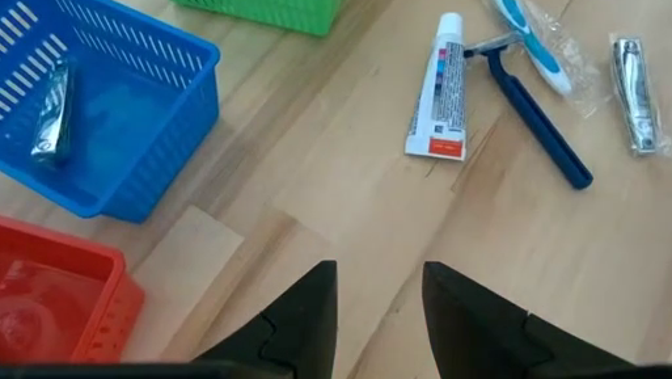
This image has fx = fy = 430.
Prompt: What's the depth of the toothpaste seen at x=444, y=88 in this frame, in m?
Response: 0.270 m

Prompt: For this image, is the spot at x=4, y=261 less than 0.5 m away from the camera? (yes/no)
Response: Yes

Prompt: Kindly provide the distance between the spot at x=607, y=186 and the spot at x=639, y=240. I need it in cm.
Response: 3.6 cm

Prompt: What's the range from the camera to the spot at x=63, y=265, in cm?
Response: 23.6 cm

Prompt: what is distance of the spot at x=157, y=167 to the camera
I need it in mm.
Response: 237 mm

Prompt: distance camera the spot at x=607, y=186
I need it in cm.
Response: 25.5 cm

